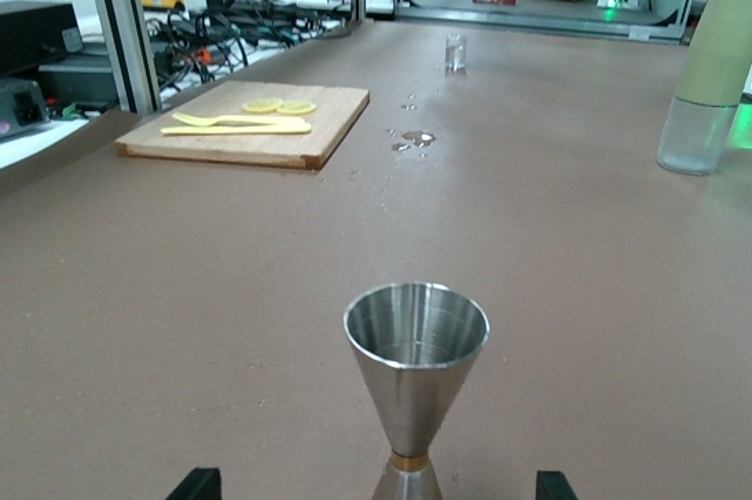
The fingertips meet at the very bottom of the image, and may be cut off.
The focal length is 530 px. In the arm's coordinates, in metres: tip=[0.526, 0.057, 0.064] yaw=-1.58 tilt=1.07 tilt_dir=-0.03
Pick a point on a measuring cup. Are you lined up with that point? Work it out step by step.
Measuring cup: at (415, 423)
Spot straight below the gripper: below the image
Gap right in the image ≈ 0.012 m
Gap up in the image ≈ 0.021 m
Image right, in the arm's axes = (cos(yaw), sin(yaw)) = (cos(-1.58), sin(-1.58)) = (-0.009, -1.000)
Image up, in the arm's axes = (-sin(yaw), cos(yaw)) = (1.000, -0.009)
Move = gap right × image right + gap up × image up = 0.012 × (-0.009, -1.000) + 0.021 × (1.000, -0.009) = (0.021, -0.012) m
Target = tip + move = (0.526, 0.057) + (0.021, -0.012) = (0.547, 0.045) m
Distance to move = √(0.021² + (-0.012)²) = 0.024 m
Lined up (within 0.02 m)? 0.024 ≥ 0.02, so no
